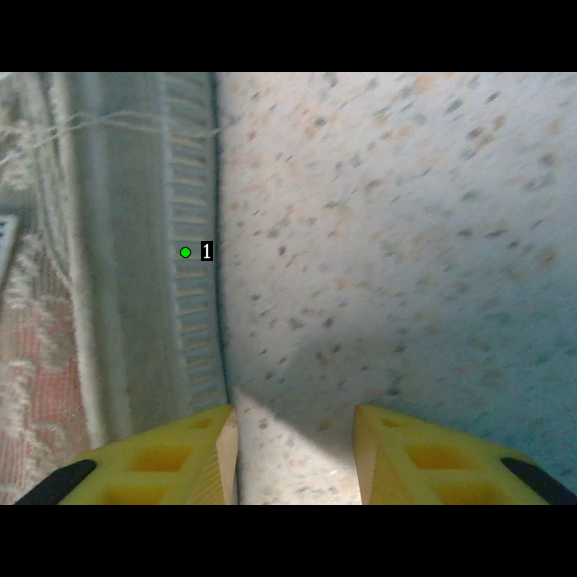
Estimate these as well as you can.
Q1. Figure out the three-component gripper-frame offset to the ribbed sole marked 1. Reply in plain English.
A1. In gripper coordinates, the offset from the fingertips to the ribbed sole marked 1 is 3.2 cm to the left, 3.7 cm up and 2.9 cm forward.

